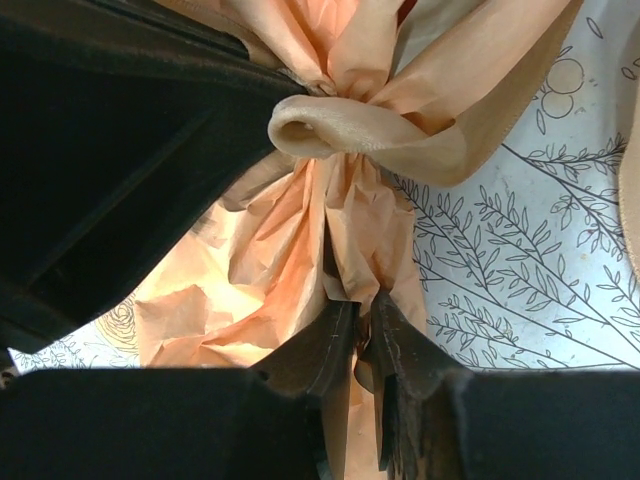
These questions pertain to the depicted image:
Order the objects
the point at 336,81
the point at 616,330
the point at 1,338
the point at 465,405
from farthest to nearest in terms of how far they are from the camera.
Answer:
the point at 616,330 → the point at 336,81 → the point at 1,338 → the point at 465,405

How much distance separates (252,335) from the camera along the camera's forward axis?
0.446 feet

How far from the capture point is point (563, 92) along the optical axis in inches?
4.62

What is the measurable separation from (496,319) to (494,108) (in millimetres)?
67

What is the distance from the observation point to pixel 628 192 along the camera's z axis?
0.115 m

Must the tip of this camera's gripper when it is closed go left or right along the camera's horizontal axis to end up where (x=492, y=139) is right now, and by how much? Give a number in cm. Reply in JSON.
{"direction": "right", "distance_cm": 3.7}

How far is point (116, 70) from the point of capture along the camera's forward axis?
0.215 feet

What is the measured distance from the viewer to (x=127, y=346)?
0.201 m

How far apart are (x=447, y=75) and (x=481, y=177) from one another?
4.1 cm

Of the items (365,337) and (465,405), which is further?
(365,337)

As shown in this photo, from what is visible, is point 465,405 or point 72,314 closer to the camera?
point 465,405

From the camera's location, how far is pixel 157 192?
9.6cm

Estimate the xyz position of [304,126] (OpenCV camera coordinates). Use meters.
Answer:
(-0.003, -0.026, 0.099)

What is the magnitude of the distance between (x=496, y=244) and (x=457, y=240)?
0.012 m

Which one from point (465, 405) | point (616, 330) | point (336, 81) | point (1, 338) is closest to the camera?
point (465, 405)

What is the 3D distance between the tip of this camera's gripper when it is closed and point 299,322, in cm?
3.4

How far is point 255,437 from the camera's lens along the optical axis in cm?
4.3

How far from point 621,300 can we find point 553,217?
33 mm

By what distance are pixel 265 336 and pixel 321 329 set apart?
3.5cm

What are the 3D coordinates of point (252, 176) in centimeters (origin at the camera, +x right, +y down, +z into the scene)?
(-1.8, -1.7, 11.8)

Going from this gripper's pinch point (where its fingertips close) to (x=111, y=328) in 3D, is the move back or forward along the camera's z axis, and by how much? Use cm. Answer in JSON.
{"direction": "forward", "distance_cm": 5.4}

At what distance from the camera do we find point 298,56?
0.103 m

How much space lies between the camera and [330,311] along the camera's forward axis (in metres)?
0.118

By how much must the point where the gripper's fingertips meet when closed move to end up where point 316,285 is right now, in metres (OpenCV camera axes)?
(-0.015, -0.007, -0.027)

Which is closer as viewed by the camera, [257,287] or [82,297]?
[82,297]

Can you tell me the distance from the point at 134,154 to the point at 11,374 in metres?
0.045

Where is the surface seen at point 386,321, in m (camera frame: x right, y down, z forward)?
(0.017, 0.021, 0.108)
